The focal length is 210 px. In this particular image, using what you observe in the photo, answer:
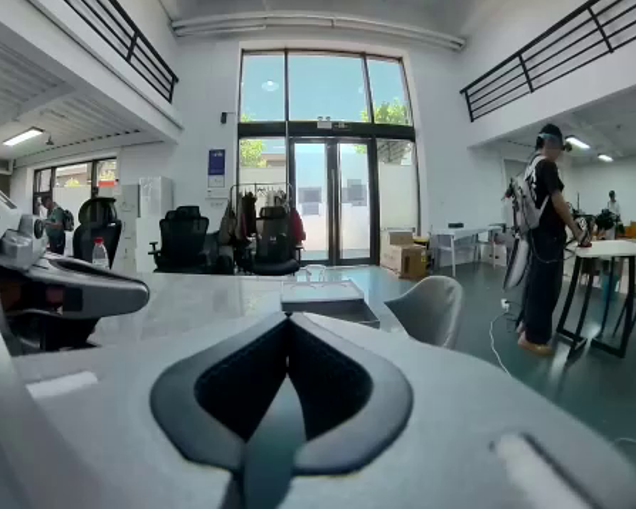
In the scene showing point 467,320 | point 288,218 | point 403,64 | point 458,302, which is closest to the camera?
point 458,302

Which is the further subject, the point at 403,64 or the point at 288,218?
the point at 403,64

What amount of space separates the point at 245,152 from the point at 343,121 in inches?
75.17

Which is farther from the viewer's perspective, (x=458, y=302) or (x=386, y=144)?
(x=386, y=144)

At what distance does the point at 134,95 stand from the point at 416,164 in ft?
15.769

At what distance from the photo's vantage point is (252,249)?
8.351 ft

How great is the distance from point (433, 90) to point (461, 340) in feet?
14.523

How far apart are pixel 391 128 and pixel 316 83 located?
1717 millimetres

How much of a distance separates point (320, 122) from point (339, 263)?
259.5cm

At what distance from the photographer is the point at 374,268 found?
3.850m

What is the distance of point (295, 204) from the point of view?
3656 millimetres

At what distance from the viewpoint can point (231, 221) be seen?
314.3 centimetres

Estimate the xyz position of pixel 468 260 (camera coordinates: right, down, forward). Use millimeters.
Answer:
(2923, 221, 3862)

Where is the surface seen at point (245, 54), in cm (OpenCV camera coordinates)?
(-136.2, -388.1, 293.2)

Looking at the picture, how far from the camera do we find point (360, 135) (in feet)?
11.694

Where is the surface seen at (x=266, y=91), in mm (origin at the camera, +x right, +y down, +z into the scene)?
(-903, -2981, 3168)

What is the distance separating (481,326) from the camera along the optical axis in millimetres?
1836

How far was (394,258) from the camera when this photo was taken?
11.181 feet

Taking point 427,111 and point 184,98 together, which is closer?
point 184,98

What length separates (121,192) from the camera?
2.550 metres

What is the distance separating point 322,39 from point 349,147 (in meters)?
2.262

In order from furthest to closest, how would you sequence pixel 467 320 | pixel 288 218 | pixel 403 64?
pixel 403 64
pixel 288 218
pixel 467 320

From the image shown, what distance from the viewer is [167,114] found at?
2407mm
